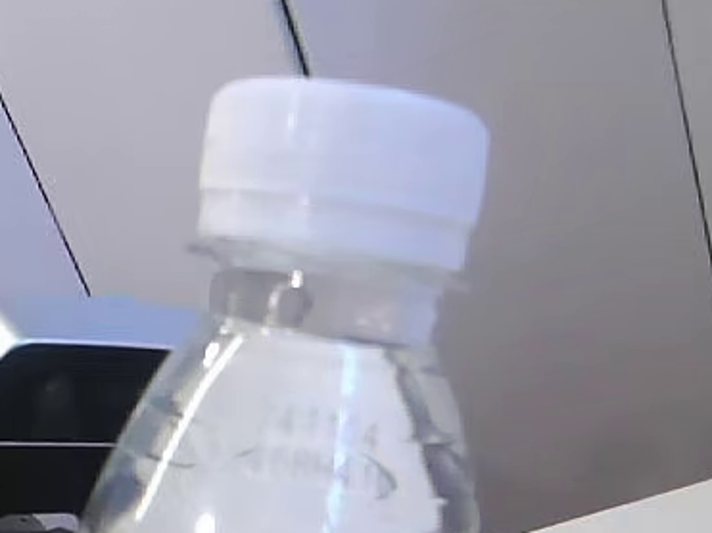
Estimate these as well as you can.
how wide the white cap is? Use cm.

1.7 centimeters.

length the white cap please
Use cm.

3.0 centimeters.

